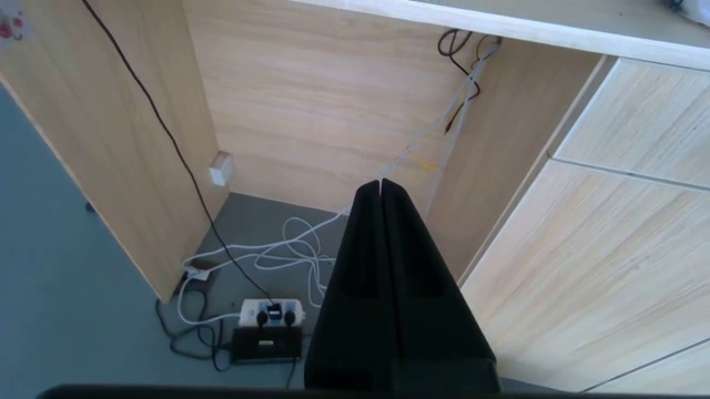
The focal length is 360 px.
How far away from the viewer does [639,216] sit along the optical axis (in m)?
0.468

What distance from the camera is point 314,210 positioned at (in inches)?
52.22

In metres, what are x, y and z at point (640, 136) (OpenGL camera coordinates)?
(0.293, 0.075, -0.390)

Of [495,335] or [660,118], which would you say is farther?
[495,335]

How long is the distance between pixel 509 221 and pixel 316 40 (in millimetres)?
618

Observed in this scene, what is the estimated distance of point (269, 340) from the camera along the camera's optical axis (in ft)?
3.346

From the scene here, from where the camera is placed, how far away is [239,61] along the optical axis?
937 mm

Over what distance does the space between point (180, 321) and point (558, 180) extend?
1031 mm

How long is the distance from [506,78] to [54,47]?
722 millimetres

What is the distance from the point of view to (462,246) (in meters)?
0.730

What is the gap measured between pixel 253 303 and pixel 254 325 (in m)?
0.065

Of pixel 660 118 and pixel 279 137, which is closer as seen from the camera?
pixel 660 118

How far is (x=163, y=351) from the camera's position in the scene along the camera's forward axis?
3.293 feet

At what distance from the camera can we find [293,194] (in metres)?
1.293

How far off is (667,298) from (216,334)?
1.019 meters

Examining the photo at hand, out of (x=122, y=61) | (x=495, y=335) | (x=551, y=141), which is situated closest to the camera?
(x=551, y=141)

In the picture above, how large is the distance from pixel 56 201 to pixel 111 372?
0.685 m

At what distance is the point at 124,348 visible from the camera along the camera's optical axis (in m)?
1.002

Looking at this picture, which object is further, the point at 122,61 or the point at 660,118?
the point at 122,61

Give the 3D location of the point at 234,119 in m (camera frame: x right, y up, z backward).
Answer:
(-0.366, 0.260, -1.076)

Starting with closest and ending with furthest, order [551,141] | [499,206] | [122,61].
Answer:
1. [551,141]
2. [499,206]
3. [122,61]

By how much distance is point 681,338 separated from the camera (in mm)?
692

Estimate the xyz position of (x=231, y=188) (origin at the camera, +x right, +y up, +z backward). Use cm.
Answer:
(-46.0, 6.9, -132.2)
